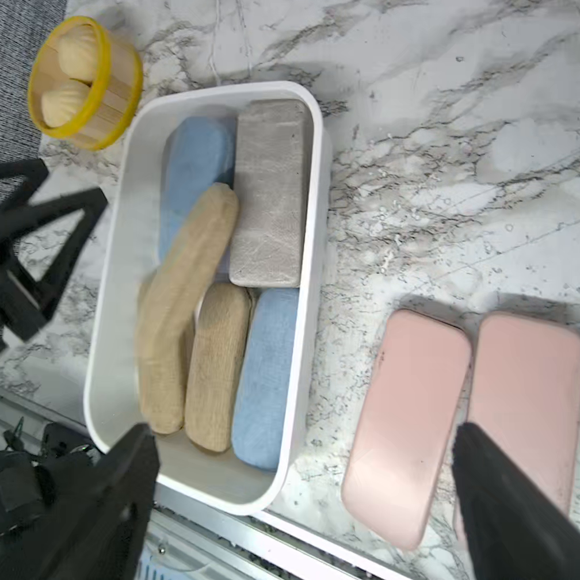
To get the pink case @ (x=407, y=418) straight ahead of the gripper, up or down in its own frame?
down
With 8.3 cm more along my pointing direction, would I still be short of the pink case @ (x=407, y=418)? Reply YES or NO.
YES
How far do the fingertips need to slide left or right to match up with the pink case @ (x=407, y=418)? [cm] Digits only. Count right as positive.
8.0
